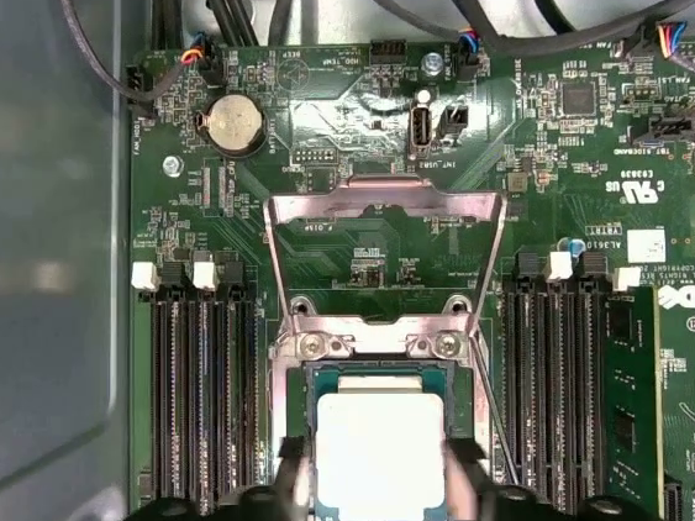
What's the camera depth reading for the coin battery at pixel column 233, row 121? 17.2 centimetres
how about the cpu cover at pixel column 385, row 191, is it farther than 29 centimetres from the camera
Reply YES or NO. NO
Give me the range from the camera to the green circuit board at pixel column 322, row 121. 17.7 centimetres
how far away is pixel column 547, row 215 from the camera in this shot 17.2 centimetres
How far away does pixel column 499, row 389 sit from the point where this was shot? 16.8 centimetres
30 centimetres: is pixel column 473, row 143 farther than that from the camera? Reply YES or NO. NO
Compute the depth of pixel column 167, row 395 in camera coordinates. 17.2 centimetres
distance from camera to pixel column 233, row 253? 17.6 centimetres
